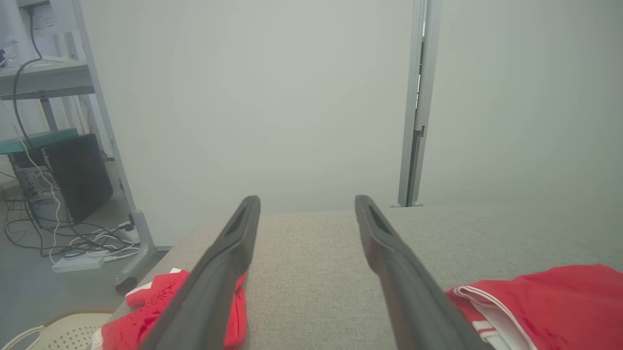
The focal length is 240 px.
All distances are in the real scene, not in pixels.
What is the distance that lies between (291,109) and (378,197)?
40.2 centimetres

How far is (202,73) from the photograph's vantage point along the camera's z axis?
2.261 ft

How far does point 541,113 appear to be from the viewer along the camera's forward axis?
690 mm

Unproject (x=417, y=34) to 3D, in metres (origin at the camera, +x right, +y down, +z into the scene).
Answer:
(0.292, -0.415, 0.639)

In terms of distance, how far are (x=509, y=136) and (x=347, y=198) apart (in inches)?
21.13

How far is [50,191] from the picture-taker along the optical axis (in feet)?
3.936

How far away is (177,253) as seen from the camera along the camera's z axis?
41.3 cm

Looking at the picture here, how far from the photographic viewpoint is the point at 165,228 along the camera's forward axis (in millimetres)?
896

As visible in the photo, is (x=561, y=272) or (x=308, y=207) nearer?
(x=561, y=272)

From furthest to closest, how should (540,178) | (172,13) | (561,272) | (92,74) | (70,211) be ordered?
(70,211)
(540,178)
(92,74)
(172,13)
(561,272)

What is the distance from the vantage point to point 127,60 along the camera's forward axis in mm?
682

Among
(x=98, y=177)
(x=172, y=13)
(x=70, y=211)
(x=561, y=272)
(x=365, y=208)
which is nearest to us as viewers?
(x=365, y=208)

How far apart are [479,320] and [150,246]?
1056 mm

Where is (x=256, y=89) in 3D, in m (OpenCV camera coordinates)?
(-0.160, -0.285, 0.700)

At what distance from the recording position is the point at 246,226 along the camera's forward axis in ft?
0.275

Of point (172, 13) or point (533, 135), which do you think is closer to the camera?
point (172, 13)

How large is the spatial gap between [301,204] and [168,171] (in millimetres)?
466

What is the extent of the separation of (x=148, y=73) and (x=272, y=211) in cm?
57.2

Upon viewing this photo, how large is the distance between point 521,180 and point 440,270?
0.716m

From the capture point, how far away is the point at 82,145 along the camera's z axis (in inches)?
56.35

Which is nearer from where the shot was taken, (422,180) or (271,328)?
(271,328)

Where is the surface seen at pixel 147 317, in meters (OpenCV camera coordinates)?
(-0.153, 0.123, 0.217)

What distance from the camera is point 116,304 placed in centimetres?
74.7
